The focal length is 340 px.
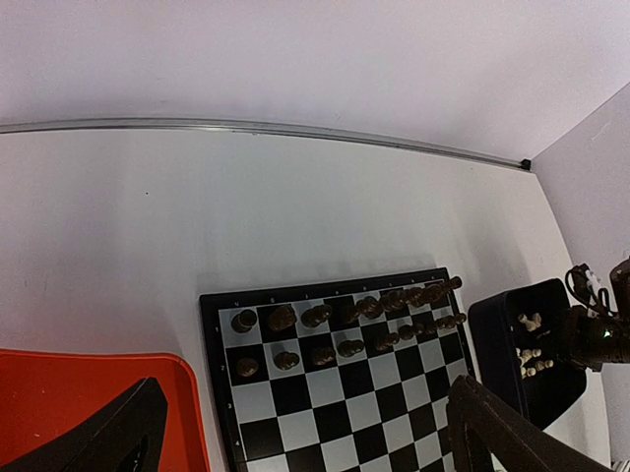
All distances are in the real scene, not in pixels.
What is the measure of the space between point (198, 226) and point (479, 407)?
11.14 inches

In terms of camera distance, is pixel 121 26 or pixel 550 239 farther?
pixel 550 239

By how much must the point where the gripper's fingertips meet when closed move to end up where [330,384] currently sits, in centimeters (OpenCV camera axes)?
(2.2, 8.1, 17.7)

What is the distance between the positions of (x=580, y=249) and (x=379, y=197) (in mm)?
518

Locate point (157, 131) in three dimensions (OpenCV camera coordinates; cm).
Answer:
(-16.5, -11.1, 33.6)

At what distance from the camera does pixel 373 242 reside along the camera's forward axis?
0.373 metres

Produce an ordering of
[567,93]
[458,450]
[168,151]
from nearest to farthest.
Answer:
[458,450] < [168,151] < [567,93]

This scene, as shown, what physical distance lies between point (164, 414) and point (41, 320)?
0.216 metres

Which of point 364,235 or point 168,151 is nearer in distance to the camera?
point 168,151

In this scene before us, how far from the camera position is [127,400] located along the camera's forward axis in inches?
2.94

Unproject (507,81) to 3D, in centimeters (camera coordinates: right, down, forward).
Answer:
(30.4, -22.6, 40.6)

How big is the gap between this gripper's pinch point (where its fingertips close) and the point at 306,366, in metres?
0.189

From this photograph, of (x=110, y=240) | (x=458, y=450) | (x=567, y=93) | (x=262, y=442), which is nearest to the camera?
(x=458, y=450)

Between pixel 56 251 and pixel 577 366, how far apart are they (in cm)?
59.5

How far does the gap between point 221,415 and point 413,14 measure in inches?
16.67

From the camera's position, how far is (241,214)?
12.97 inches

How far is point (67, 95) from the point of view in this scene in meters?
0.286

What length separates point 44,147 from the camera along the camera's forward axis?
27.7 cm

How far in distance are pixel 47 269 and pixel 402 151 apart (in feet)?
1.510

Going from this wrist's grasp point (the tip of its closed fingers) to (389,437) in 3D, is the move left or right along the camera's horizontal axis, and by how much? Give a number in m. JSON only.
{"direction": "right", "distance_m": 0.078}

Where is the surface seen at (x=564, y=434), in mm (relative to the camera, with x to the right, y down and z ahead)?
(418, 328, 357)

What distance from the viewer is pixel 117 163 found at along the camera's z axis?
30.3 centimetres

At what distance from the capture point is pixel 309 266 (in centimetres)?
33.1

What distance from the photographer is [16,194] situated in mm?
247

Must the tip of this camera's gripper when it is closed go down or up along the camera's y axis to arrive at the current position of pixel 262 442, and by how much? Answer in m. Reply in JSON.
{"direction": "down", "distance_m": 0.117}

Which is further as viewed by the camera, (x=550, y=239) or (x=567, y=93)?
(x=550, y=239)

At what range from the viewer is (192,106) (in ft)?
1.186
